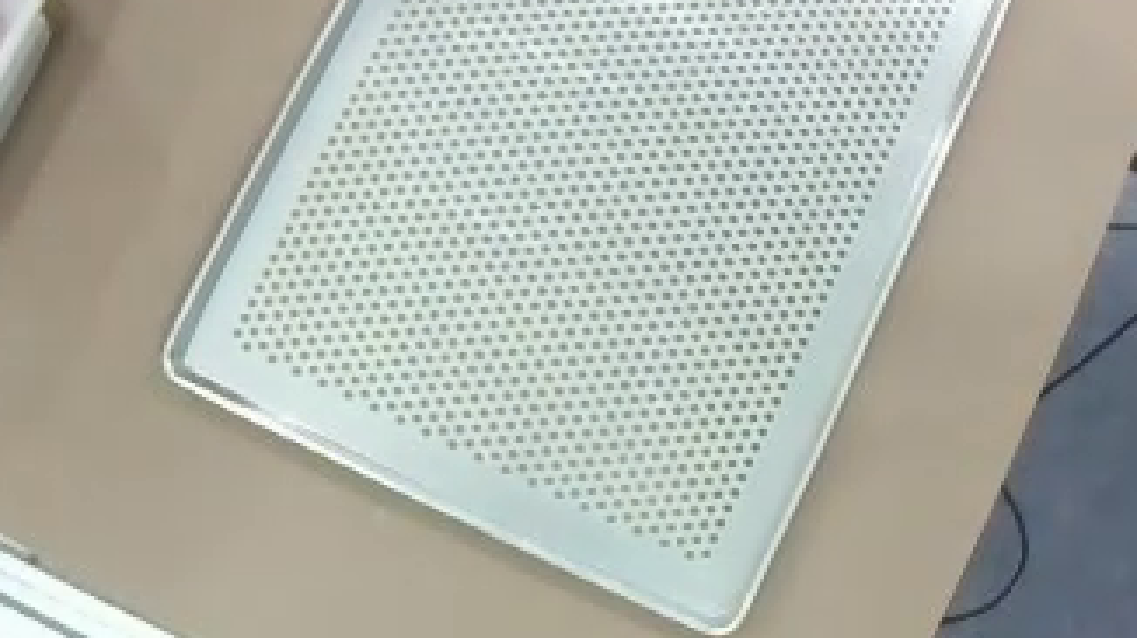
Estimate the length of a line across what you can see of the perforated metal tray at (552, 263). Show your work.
True size ≈ 30.8 cm
Edges: (329, 24), (883, 288)
Apparent size = √((883 - 329)² + (288 - 24)²) = 614 px
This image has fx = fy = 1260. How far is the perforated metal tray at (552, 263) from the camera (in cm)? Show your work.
Depth = focal length × true size / apparent size = 1260 × 30.8 / 614 = 63.2 cm
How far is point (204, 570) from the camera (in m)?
0.596
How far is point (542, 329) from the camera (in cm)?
60.7
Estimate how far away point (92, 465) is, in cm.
59.6
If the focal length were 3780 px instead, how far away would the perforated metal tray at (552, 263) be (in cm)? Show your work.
Depth = focal length × true size / apparent size = 3780 × 30.8 / 614 = 189.6 cm
